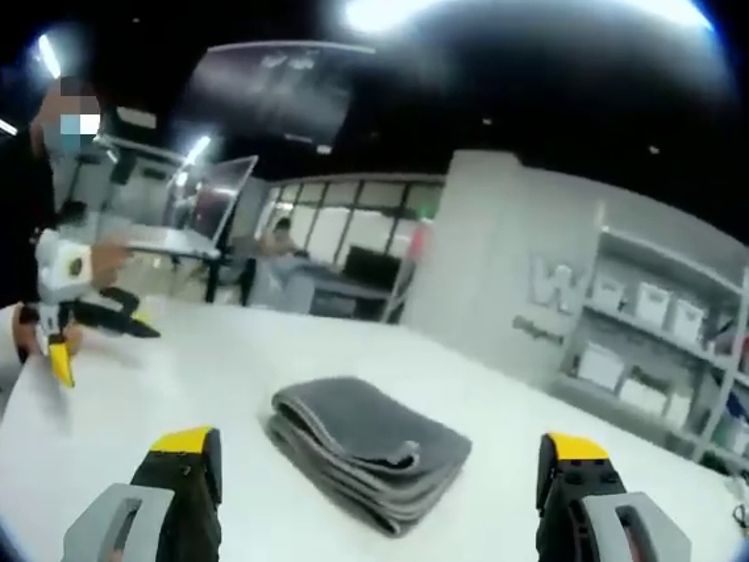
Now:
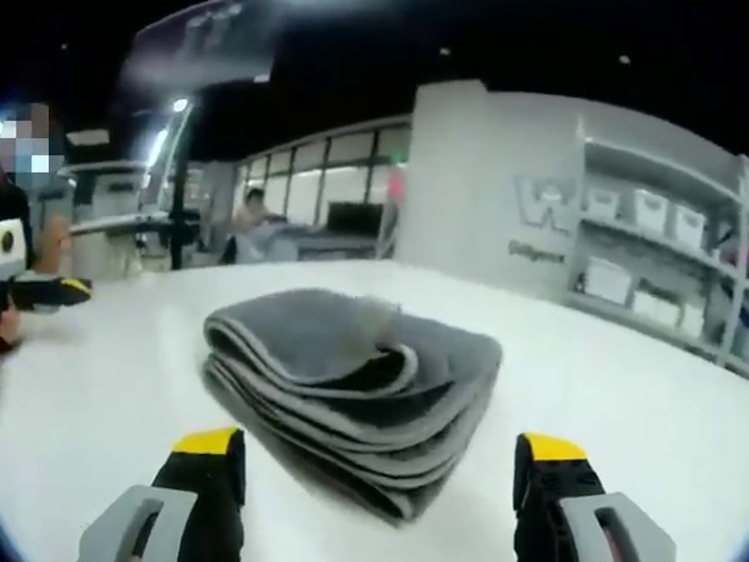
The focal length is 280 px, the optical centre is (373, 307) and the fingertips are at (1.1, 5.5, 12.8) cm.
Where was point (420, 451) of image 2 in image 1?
[410, 500]
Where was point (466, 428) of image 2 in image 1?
[438, 492]
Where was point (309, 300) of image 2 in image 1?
[351, 390]
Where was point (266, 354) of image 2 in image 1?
[326, 432]
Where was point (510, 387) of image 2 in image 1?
[474, 465]
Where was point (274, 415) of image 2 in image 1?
[329, 470]
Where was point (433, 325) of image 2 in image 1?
[432, 426]
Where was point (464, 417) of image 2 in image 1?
[438, 486]
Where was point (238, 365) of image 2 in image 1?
[303, 432]
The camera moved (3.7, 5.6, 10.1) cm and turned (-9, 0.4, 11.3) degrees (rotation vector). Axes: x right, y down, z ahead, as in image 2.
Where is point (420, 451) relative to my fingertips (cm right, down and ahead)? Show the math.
Match in image 1: (410, 500)
Lens distortion: too large to triangulate
Depth ≈ 11.8 cm
Right of the camera ≈ 2.2 cm
Down from the camera ≈ 6.8 cm
From the fingertips = (right, down, depth) − fingertips = (2.2, 6.8, 11.8) − (1.1, 5.5, 12.8) = (1.1, 1.3, -1.0) cm
Between the fingers? maybe
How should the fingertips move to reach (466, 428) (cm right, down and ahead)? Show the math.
Match in image 1: (438, 492)
Lens distortion: too large to triangulate
Depth ≈ 14.4 cm
Right of the camera ≈ 5.3 cm
Down from the camera ≈ 6.9 cm
From the fingertips = (right, down, depth) − fingertips = (5.3, 6.9, 14.4) − (1.1, 5.5, 12.8) = (4.2, 1.4, 1.6) cm
Between the fingers? no
